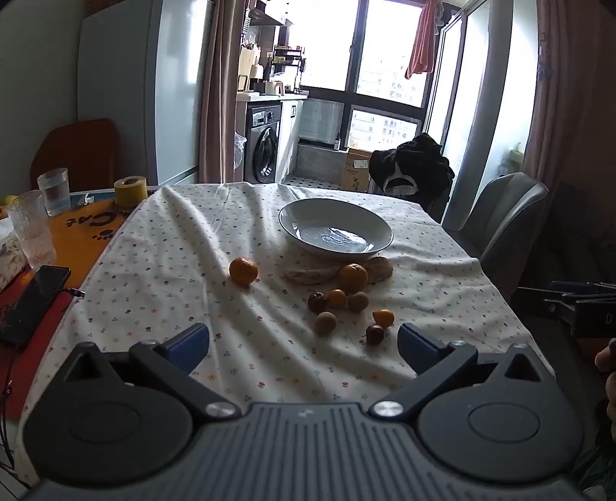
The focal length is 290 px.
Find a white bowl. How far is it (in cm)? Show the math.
Location: (337, 230)
Edges: (278, 217), (391, 242)
Span in pixels = √((391 − 278)² + (242 − 217)²) = 116 px
Actual span ≈ 20.2 cm
Distance from the camera = focal length × actual span ÷ span in pixels = 290 × 20.2 ÷ 116 = 50.5 cm
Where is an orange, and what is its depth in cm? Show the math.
Location: (242, 270)
Edges: (230, 264), (256, 278)
Span in pixels = √((256 − 230)² + (278 − 264)²) = 30 px
Actual span ≈ 4.0 cm
Distance from the camera = focal length × actual span ÷ span in pixels = 290 × 4.0 ÷ 30 = 38.7 cm
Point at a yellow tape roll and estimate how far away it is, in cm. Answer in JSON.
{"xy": [131, 190], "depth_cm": 53.8}
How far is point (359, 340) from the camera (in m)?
0.339
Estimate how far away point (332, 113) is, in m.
2.782
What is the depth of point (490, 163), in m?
1.212
